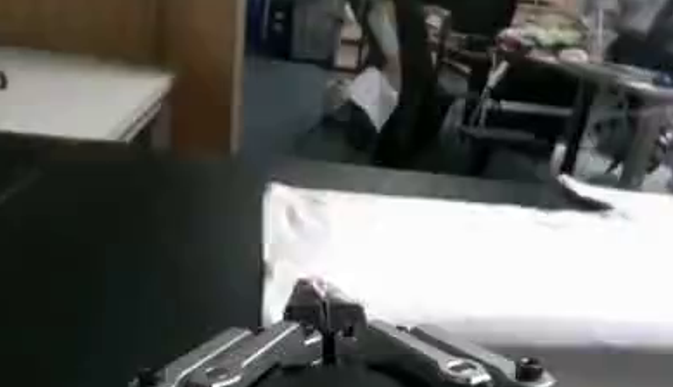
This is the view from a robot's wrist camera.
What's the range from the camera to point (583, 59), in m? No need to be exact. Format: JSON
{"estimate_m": 2.14}

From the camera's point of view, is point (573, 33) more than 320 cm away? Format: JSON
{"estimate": false}

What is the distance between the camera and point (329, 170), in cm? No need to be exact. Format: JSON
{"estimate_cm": 65}

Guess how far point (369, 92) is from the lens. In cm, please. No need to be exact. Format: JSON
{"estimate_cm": 366}

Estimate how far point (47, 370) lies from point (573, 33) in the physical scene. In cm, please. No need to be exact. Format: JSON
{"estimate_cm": 251}

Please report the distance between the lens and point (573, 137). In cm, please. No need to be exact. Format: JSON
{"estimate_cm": 266}

